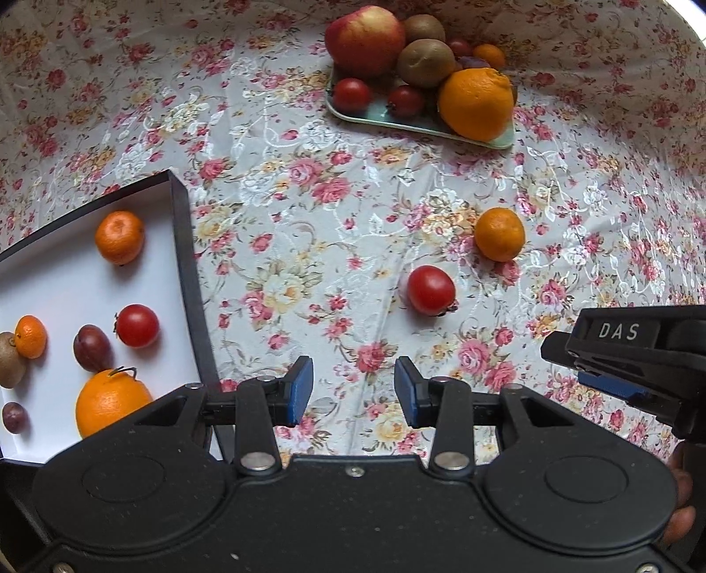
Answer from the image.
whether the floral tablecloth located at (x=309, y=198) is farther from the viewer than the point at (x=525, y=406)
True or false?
true
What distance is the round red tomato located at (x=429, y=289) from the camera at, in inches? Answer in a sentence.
The round red tomato located at (x=429, y=289) lies at roughly 8.8 inches from the camera.
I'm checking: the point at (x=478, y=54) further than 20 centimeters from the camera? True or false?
true
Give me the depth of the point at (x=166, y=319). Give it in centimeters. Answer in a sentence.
In this image, the depth of the point at (x=166, y=319) is roughly 22.4 centimeters.
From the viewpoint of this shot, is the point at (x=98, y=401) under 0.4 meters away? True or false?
true
